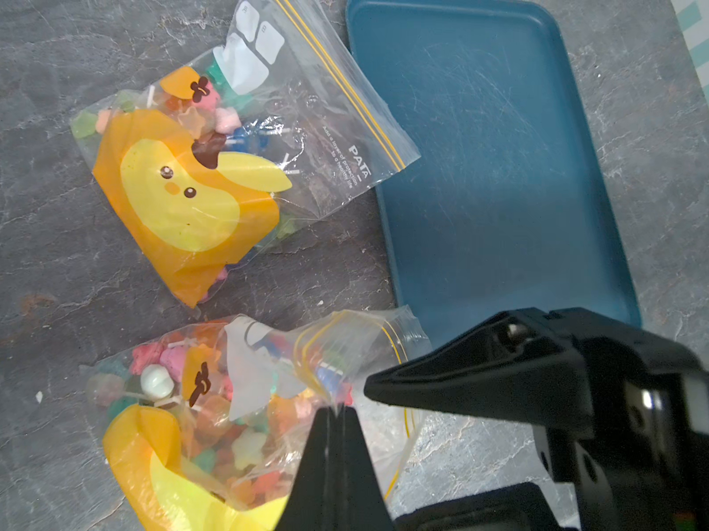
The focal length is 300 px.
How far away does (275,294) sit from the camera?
23.7 centimetres

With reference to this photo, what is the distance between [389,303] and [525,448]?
0.574 feet

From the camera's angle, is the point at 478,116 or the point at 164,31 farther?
the point at 478,116

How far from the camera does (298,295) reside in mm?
242

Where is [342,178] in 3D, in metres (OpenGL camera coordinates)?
(-0.010, 0.061, -0.218)

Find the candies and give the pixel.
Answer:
(246, 444)

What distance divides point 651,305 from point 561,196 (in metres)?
0.155

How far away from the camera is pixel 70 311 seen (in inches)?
7.62

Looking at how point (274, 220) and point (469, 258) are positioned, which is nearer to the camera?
point (274, 220)

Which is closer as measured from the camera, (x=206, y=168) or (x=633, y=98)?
(x=206, y=168)

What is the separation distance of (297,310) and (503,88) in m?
0.320

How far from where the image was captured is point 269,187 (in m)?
0.207

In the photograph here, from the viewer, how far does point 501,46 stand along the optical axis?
0.350 m

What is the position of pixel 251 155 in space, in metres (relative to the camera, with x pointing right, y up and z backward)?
(-0.073, 0.073, -0.204)

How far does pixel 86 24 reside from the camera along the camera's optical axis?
0.725 feet

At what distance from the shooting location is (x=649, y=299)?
0.357m

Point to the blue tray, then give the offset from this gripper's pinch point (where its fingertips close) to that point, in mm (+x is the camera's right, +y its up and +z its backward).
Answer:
(502, 184), offset (159, 127, -222)

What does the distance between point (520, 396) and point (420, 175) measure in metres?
0.215

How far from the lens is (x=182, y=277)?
195 millimetres
